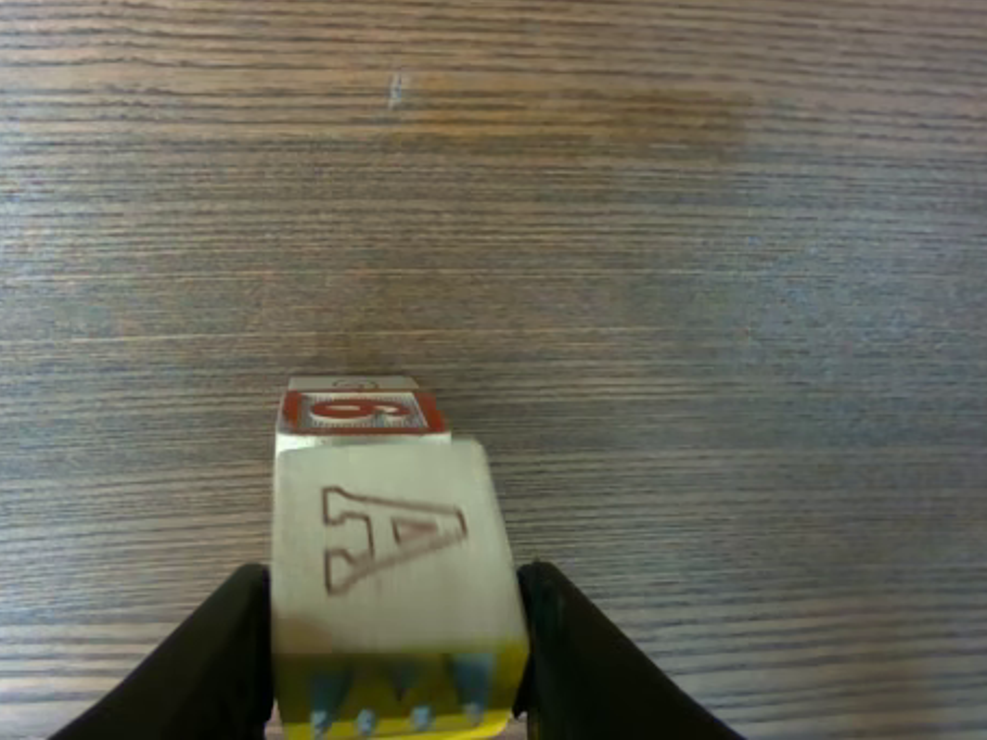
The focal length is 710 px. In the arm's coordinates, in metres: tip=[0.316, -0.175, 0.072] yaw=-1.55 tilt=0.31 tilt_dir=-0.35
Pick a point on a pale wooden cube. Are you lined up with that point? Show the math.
Pale wooden cube: at (398, 623)
Going straight down, the gripper lands at: (395, 600)
Gap right in the image ≈ -0.001 m
Gap up in the image ≈ 0.005 m (measured in the arm's xy plane; from this camera angle, the point appears below the landing spot)
Image right, in the arm's axes = (cos(yaw), sin(yaw)) = (cos(-1.55), sin(-1.55)) = (0.021, -1.000)
Image up, in the arm's axes = (-sin(yaw), cos(yaw)) = (1.000, 0.021)
Move = gap right * image right + gap up * image up = -0.001 * (0.021, -1.000) + 0.005 * (1.000, 0.021) = (0.005, 0.001) m
Target = tip + move = (0.316, -0.175) + (0.005, 0.001) = (0.321, -0.174) m
Distance to move = sqrt(0.005^2 + 0.001^2) = 0.005 m
Lined up (within 0.02 m)? 0.005 < 0.02, so yes
